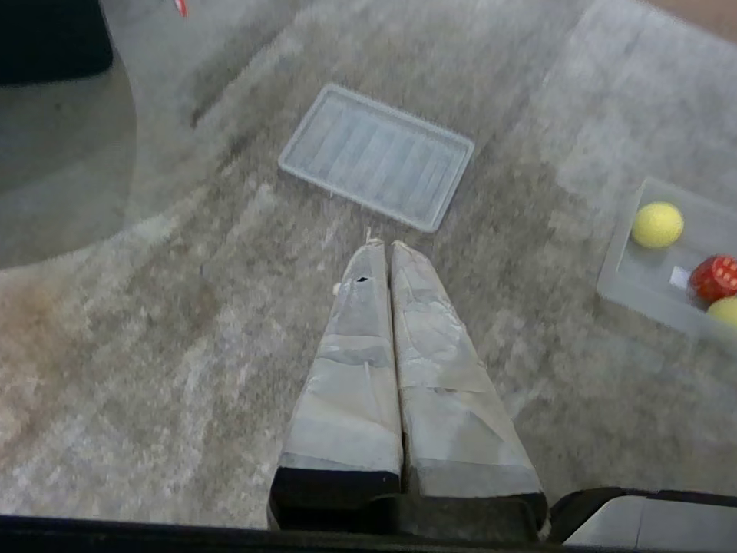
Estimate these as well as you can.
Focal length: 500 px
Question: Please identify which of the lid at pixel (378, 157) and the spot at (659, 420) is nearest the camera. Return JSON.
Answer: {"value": "spot at (659, 420)"}

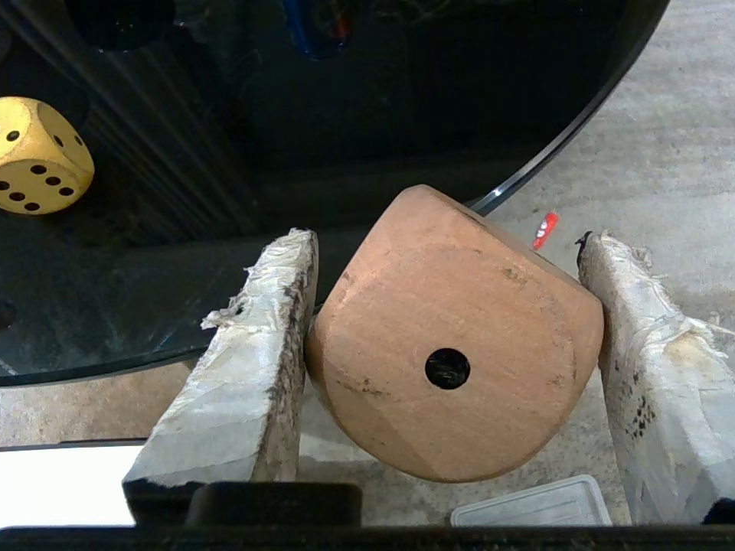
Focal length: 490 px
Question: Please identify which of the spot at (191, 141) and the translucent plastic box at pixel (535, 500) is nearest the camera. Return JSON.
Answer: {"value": "spot at (191, 141)"}

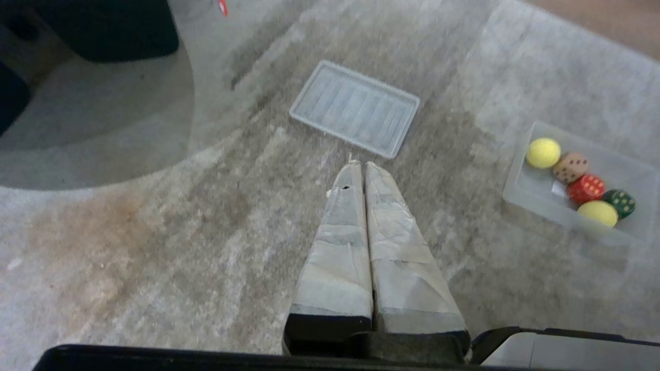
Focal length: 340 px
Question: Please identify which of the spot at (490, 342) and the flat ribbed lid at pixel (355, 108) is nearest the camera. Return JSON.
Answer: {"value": "spot at (490, 342)"}

